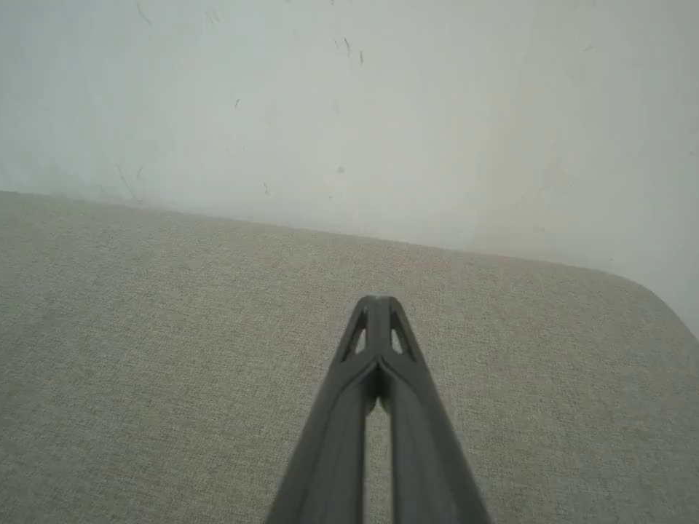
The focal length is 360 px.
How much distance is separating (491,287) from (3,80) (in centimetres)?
80.4

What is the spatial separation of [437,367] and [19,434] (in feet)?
0.91

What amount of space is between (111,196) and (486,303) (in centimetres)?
67.1

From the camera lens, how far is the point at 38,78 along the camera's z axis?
0.57 m

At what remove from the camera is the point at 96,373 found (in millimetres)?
263

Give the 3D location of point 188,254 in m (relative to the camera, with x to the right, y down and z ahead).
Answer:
(-0.170, -0.008, 0.396)

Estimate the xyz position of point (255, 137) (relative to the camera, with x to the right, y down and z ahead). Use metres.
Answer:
(-0.139, -0.184, 0.545)

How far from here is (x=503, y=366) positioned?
28.3 cm

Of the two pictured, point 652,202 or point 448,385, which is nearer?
point 448,385

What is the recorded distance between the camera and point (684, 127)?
1.314 feet

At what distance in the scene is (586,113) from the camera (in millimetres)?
420

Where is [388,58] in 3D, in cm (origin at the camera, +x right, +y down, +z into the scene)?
(4.8, -25.3, 44.1)

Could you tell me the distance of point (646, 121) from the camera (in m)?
0.41

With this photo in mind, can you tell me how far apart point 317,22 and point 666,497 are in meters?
0.55

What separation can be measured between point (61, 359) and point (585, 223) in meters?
0.61

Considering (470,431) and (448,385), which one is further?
(448,385)

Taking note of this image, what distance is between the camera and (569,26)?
37.5 cm

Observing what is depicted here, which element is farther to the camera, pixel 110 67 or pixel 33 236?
pixel 110 67

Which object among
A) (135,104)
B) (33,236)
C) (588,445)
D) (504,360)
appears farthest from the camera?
(135,104)

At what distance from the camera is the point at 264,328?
0.997 feet

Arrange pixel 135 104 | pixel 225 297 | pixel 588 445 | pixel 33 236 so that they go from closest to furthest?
1. pixel 588 445
2. pixel 225 297
3. pixel 33 236
4. pixel 135 104

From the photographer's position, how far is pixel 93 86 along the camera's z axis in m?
0.56

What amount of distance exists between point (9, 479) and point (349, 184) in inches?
18.29
